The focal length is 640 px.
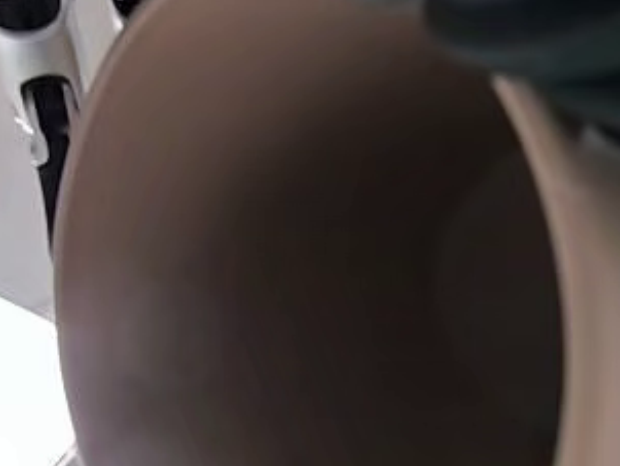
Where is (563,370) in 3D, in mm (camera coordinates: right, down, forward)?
(53, 29, 138)

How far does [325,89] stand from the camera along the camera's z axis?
4.75 inches

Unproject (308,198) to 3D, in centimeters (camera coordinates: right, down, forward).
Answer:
(-0.1, -0.7, 14.0)

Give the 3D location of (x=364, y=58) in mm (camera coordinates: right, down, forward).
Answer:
(9, -30, 114)

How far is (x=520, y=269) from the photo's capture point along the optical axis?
0.473 feet

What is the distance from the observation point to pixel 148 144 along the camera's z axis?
118 millimetres

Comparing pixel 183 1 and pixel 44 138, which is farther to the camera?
pixel 44 138

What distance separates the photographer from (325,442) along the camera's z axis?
0.431 feet

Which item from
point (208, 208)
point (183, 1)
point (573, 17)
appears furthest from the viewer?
point (208, 208)

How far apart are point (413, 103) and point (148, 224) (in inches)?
2.23

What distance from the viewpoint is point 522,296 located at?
0.144 metres

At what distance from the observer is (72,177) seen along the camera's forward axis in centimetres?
11.6

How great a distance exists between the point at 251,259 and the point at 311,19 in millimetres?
55

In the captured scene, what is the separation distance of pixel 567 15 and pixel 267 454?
100 millimetres

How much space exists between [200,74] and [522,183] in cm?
7.2

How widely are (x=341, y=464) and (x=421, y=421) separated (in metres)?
0.020

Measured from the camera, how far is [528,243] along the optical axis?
0.140 m

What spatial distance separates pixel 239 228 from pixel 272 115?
2.6cm

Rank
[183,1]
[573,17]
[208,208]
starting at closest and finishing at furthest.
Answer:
1. [573,17]
2. [183,1]
3. [208,208]

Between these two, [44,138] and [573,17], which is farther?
[44,138]

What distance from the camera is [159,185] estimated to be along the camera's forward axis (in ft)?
0.408

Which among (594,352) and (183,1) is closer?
(594,352)

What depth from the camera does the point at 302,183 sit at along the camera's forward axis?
0.138 meters
